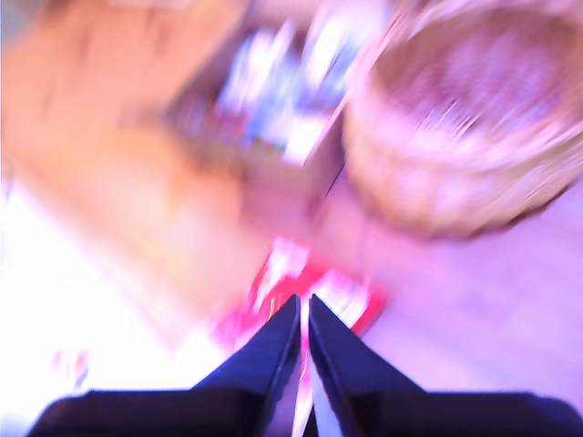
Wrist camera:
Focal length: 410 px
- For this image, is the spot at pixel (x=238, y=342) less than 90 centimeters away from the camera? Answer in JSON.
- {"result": true}
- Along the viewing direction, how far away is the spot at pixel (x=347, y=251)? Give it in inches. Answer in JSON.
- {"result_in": 14.6}
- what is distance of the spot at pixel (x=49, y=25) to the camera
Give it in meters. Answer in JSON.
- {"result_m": 0.746}
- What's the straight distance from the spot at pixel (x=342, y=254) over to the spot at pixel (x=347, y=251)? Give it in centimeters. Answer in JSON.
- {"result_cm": 0.5}
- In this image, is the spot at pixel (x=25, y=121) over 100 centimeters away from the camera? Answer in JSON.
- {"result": false}
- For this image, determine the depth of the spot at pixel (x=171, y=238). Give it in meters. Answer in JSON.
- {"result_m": 0.424}
